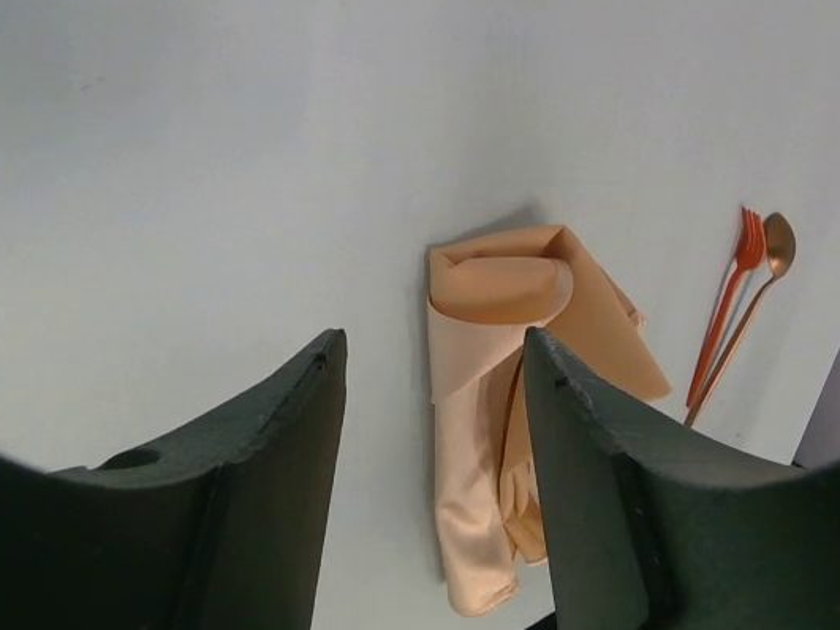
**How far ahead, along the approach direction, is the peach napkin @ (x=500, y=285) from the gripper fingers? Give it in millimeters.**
86 mm

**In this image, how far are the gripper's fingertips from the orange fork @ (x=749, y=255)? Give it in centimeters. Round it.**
39 cm

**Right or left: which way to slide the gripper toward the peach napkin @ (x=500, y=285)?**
right

